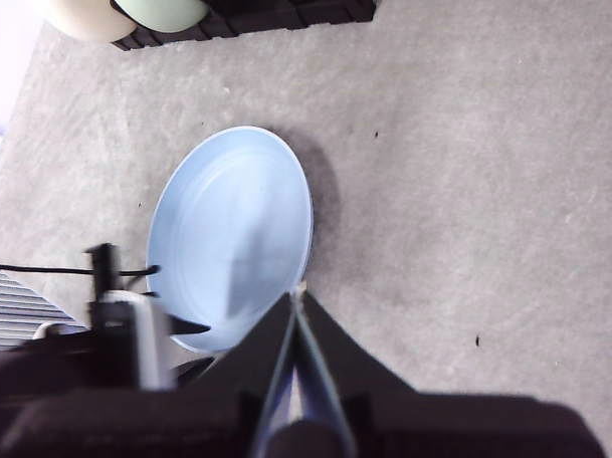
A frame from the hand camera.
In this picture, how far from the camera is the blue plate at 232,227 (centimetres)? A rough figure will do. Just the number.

43

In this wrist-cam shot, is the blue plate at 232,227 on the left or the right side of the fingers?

left

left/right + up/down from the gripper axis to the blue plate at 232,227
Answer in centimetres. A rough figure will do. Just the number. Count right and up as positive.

[-6, -9]

